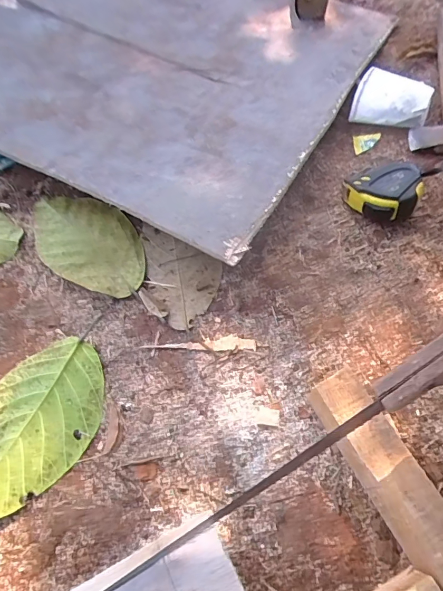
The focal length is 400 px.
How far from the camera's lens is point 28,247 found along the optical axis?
0.517m

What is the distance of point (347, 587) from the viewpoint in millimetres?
341

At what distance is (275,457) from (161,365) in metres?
0.151

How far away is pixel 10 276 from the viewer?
19.71 inches

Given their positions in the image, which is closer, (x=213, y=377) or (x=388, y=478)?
(x=388, y=478)

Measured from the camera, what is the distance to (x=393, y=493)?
0.318m

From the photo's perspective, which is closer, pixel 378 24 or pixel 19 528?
pixel 19 528

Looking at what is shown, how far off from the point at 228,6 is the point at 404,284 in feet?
1.740

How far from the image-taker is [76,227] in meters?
0.516

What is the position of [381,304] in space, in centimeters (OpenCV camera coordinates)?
(17.5, 1.0, 44.0)

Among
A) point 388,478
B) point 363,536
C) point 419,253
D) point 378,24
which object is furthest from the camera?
point 378,24

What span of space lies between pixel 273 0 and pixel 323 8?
9.8 cm

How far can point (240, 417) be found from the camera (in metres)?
0.408

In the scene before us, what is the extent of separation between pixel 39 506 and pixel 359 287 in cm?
39.5

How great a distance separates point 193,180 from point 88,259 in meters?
0.162

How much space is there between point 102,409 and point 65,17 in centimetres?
61.9

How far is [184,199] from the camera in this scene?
464 millimetres

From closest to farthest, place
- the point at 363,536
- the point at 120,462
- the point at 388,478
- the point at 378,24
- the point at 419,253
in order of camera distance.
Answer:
the point at 388,478, the point at 363,536, the point at 120,462, the point at 419,253, the point at 378,24

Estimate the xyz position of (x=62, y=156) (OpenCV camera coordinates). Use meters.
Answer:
(-0.202, -0.177, 0.514)

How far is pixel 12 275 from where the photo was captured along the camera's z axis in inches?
19.75

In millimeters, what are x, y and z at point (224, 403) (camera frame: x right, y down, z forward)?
(3, 111, 416)

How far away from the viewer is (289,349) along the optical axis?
431mm
